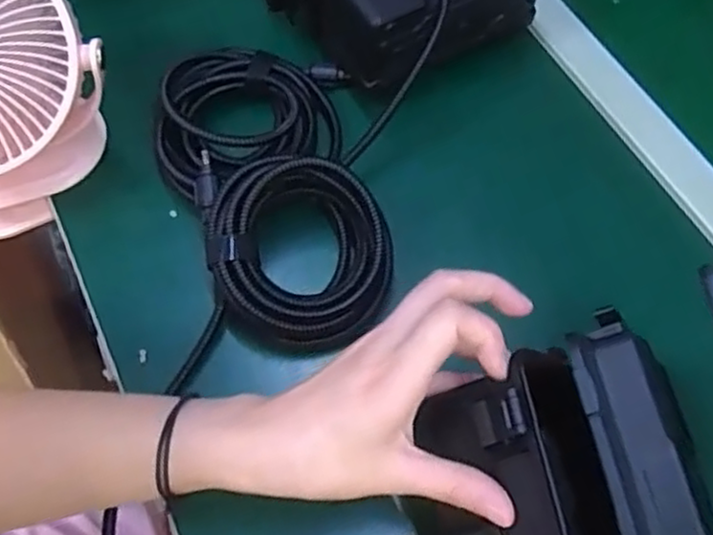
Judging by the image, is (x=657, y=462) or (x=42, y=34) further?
(x=42, y=34)

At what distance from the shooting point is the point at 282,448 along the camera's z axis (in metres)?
0.339

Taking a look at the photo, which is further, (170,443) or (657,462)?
(170,443)

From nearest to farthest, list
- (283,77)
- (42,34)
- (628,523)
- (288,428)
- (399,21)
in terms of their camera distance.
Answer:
1. (628,523)
2. (288,428)
3. (42,34)
4. (399,21)
5. (283,77)

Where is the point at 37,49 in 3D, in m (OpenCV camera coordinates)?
(-0.190, -0.130, 0.414)

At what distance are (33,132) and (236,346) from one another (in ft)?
0.598

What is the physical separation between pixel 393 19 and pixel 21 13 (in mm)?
227

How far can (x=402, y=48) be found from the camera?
18.90 inches

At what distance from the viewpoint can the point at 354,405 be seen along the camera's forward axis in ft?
1.084

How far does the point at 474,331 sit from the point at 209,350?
20.0 cm

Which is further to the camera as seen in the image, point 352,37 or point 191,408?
point 352,37

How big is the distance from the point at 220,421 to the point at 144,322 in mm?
139

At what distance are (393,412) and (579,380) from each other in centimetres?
8.4

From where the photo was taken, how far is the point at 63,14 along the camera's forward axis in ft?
1.355

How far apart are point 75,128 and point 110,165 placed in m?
0.043

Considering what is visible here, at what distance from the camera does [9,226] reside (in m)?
0.518

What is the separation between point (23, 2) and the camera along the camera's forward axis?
16.03 inches

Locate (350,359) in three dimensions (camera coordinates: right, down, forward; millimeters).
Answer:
(-3, 43, 345)

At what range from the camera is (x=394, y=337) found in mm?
338

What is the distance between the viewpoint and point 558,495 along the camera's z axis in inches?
12.71

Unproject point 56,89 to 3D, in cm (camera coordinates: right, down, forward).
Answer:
(-18.0, -10.7, 42.0)

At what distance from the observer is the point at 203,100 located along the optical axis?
51.2 centimetres

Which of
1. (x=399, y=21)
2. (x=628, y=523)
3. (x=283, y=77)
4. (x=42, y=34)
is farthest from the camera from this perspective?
(x=283, y=77)
